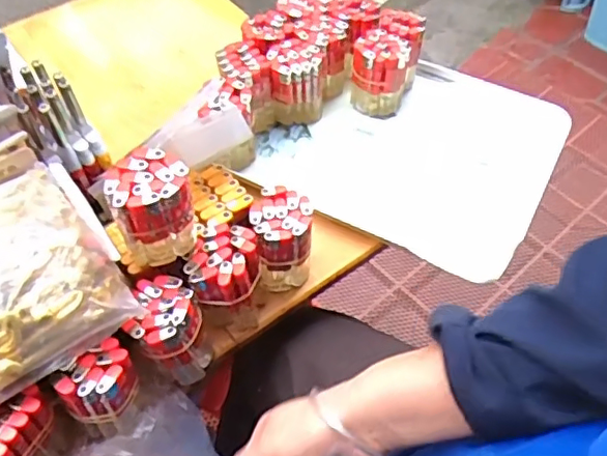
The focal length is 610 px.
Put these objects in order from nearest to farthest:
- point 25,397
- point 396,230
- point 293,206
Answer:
point 25,397
point 293,206
point 396,230

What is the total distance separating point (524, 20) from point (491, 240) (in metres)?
1.374

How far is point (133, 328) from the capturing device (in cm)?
45.3

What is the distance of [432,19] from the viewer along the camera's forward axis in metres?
1.612

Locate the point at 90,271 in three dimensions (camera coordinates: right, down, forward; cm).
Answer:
(-14.7, 3.0, 41.9)

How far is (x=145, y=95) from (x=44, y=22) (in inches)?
7.47

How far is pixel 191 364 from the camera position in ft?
1.632

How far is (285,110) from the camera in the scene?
669 millimetres

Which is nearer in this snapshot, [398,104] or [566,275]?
[566,275]

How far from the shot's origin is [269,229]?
509 millimetres

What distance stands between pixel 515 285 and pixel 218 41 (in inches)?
29.84

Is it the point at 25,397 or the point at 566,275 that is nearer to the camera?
the point at 566,275

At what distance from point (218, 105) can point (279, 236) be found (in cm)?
16.9

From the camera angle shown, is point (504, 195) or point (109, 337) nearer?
point (109, 337)

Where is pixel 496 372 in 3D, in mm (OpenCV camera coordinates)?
(112, 84, 352)

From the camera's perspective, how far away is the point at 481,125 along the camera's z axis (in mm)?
675

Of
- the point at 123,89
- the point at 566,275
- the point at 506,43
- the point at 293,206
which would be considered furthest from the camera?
the point at 506,43

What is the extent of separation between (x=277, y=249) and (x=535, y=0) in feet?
4.883

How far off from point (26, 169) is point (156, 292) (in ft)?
0.452

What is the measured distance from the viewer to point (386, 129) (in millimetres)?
690

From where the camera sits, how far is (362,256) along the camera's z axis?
580mm

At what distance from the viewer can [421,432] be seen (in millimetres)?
380

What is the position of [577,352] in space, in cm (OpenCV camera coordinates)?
(14.9, 6.8, 33.0)
